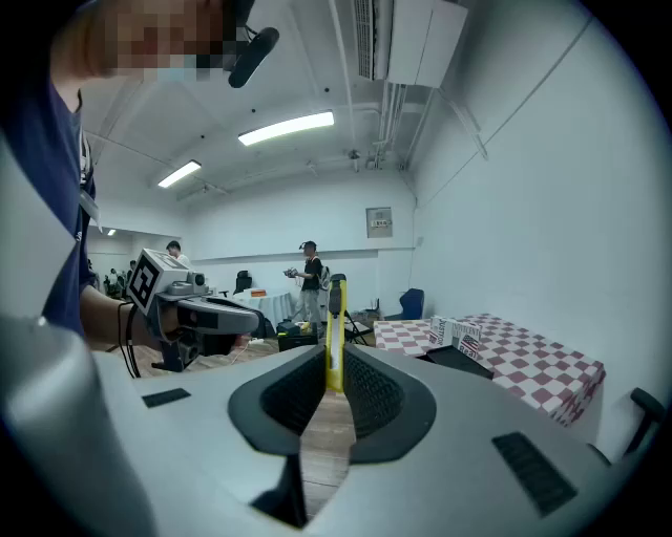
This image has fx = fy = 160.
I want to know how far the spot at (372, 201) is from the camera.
I'd say 290.3 cm.
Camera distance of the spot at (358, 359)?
8.7 cm or so.
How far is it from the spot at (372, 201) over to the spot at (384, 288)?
About 170.8 cm apart.
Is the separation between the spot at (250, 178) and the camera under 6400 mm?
Yes.
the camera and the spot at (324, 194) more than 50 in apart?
Yes.
